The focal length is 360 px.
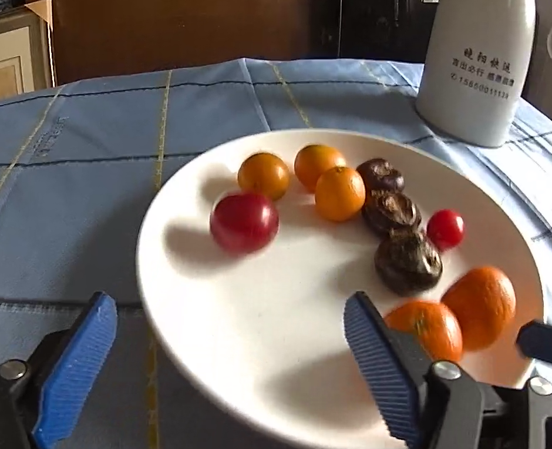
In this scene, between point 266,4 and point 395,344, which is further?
point 266,4

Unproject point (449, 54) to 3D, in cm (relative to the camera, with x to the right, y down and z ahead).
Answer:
(21.0, -19.3, 35.7)

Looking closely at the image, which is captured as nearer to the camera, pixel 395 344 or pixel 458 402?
pixel 458 402

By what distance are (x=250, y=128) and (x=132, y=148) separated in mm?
123

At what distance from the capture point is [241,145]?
0.274m

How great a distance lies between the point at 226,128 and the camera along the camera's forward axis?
0.361 meters

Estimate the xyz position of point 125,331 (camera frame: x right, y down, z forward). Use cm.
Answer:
(-8.2, 6.1, 18.3)

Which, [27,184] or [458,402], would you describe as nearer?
[458,402]

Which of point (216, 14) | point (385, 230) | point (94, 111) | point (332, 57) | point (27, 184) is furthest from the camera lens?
point (332, 57)

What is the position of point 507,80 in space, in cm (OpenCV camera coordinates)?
(27.6, -15.9, 33.5)

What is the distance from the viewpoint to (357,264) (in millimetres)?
228

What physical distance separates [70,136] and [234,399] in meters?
0.326

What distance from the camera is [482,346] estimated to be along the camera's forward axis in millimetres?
159

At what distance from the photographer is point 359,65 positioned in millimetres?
546

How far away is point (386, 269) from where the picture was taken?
20.5cm

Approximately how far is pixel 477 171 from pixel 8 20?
1130 millimetres

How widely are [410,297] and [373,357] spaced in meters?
0.126

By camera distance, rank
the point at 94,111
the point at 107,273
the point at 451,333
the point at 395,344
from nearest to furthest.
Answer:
1. the point at 395,344
2. the point at 451,333
3. the point at 107,273
4. the point at 94,111

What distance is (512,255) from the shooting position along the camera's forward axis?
0.701 ft

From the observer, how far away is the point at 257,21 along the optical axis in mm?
959

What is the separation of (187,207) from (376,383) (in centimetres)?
17.0

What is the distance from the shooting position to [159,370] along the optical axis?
0.169 m

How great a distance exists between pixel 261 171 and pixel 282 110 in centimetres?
19.1
